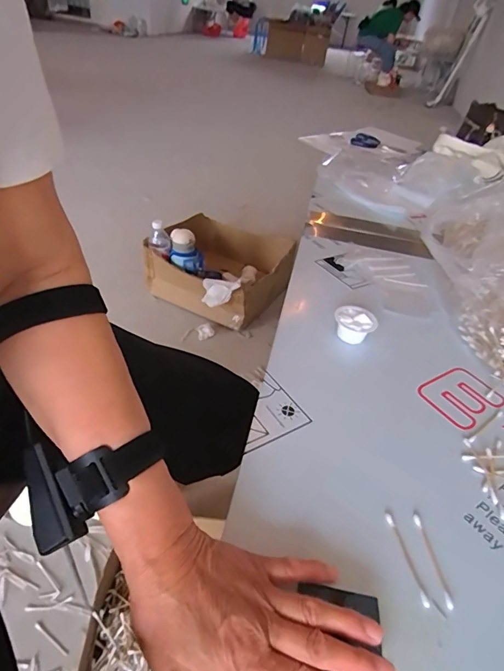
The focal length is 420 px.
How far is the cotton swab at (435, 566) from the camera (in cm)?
33.7
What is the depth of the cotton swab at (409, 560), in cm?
33.6
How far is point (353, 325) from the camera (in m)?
0.536
